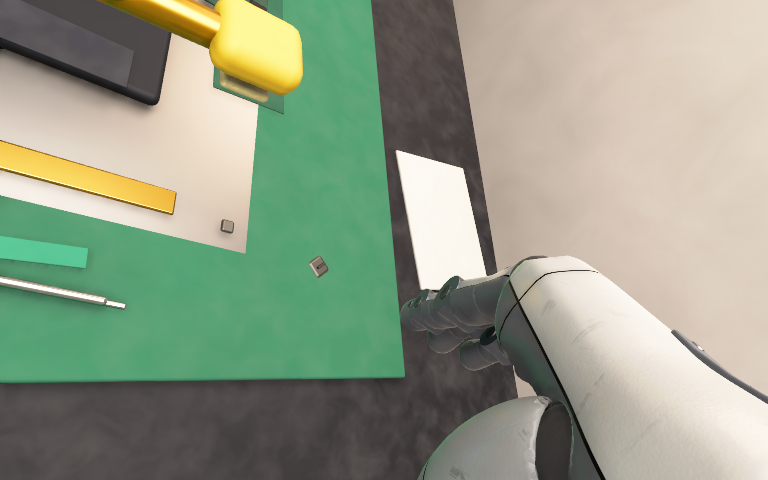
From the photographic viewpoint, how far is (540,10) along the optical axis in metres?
2.020

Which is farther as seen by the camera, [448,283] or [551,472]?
[448,283]

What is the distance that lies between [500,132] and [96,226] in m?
1.825

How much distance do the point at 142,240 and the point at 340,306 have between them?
250 millimetres

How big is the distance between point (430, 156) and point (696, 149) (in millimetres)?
1060

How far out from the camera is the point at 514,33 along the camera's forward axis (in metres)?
2.102

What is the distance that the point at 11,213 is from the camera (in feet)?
1.394

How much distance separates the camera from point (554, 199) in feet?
5.975

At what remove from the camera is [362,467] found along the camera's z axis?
59.3 centimetres

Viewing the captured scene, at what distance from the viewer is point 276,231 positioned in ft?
1.984

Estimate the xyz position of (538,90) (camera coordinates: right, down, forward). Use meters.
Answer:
(0.617, -0.597, 1.959)

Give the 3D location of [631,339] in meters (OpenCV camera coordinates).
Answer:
(0.047, 0.019, 0.094)

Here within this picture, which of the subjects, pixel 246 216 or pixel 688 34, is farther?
pixel 688 34

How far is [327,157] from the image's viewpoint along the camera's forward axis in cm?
70.3

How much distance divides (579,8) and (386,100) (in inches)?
56.15

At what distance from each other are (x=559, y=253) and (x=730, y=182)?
1.816 ft

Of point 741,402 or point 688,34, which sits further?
point 688,34

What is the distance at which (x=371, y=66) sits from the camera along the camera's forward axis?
841 millimetres

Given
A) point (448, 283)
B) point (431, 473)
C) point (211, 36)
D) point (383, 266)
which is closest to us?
point (431, 473)

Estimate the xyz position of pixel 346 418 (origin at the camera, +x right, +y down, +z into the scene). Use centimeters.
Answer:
(-4.6, 21.8, 59.9)

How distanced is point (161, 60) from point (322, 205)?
255 mm

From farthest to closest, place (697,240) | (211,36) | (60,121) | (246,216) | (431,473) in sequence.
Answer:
1. (697,240)
2. (246,216)
3. (60,121)
4. (211,36)
5. (431,473)

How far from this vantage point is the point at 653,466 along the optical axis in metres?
0.070
